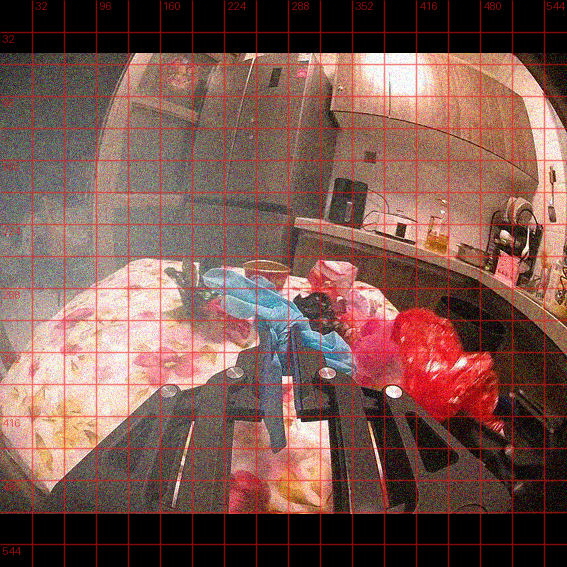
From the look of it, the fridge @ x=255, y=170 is 0.95 meters from the camera.
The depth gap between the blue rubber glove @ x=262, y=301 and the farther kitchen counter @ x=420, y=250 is 0.70 meters.
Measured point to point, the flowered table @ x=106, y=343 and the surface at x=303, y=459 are 0.27 meters apart.
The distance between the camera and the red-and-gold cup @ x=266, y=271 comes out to 0.36 meters.
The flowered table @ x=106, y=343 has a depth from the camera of 0.20 meters.
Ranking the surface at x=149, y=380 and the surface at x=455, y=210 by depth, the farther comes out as the surface at x=455, y=210.
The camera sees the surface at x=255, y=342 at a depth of 0.30 meters.
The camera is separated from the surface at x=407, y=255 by 0.86 meters.
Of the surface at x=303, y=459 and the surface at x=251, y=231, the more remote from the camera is the surface at x=251, y=231.
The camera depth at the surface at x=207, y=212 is 1.14 meters.
